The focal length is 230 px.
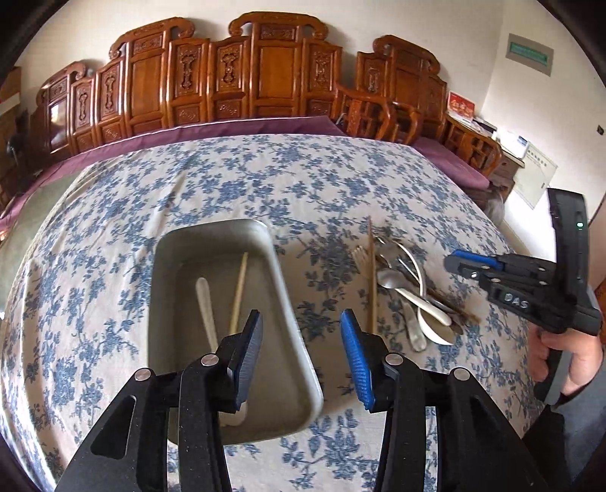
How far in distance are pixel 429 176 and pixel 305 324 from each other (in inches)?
20.95

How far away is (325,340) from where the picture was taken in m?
0.221

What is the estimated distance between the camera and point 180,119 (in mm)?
936

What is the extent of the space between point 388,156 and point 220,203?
0.469m

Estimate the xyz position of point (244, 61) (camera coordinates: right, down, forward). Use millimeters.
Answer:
(-294, -992, 838)

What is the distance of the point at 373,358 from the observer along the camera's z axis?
0.266 feet

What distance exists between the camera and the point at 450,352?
0.218m

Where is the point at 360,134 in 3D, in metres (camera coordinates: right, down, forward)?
(0.248, -0.529, 0.883)

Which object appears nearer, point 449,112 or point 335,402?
point 335,402

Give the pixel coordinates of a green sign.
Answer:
(528,52)

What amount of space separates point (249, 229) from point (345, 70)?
4.290 feet

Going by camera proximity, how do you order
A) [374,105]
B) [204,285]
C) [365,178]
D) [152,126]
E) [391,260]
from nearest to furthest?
1. [204,285]
2. [391,260]
3. [365,178]
4. [374,105]
5. [152,126]

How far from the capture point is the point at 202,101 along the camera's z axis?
2.989 feet

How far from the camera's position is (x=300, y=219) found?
33.8 cm

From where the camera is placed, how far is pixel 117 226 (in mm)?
290

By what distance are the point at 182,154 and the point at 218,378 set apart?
21.72 inches

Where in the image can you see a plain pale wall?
[473, 34]

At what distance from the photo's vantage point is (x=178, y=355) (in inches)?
7.35

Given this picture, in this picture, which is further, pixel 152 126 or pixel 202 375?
pixel 152 126
